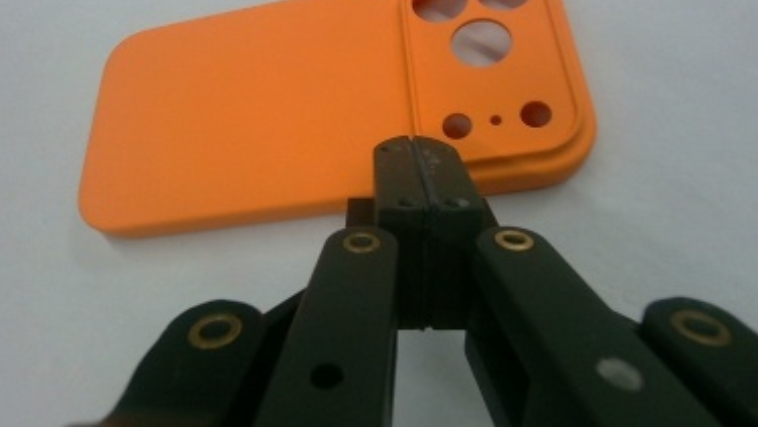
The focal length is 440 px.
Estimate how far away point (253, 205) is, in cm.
12.2
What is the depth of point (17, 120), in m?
0.168
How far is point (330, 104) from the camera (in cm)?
12.0
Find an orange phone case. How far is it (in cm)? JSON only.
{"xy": [255, 96], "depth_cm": 12.5}
